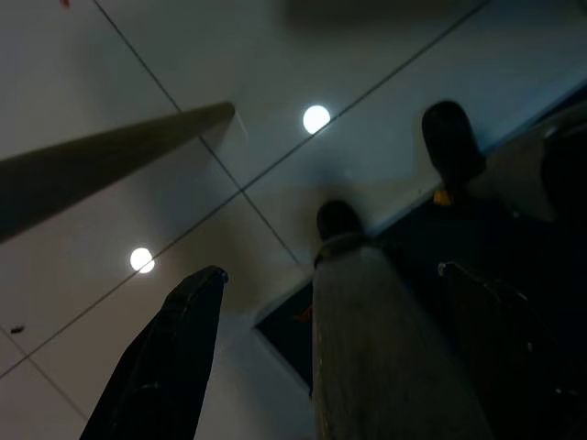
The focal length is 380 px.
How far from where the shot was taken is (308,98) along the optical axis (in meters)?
0.607

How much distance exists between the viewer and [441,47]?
0.580m

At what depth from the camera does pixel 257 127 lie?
2.030ft

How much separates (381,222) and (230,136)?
0.293 metres

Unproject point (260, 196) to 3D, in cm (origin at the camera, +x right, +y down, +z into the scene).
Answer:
(-6.1, -3.8, 64.2)

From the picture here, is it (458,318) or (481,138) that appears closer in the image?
(458,318)

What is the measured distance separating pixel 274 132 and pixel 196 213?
19.3 centimetres

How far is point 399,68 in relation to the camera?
23.32 inches

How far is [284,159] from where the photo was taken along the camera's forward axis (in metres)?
0.628

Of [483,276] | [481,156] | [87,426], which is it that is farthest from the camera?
[481,156]

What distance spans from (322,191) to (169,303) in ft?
1.833

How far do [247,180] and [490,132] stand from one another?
405 mm

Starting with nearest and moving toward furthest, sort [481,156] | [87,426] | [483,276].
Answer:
[87,426] → [483,276] → [481,156]

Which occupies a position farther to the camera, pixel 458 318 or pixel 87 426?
pixel 458 318

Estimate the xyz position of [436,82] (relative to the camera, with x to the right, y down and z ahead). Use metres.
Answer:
(0.221, -0.218, 0.591)

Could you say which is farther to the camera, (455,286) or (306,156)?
(306,156)

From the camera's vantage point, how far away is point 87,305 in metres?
0.691

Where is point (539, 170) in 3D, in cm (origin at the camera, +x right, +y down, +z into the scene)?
(21.1, -4.3, 32.3)

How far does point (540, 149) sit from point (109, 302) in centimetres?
70.2

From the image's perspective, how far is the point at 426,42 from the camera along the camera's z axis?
0.581 meters

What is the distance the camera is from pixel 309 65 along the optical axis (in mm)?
596

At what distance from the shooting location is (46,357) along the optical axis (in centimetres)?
72.0

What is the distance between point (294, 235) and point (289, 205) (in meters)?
0.052
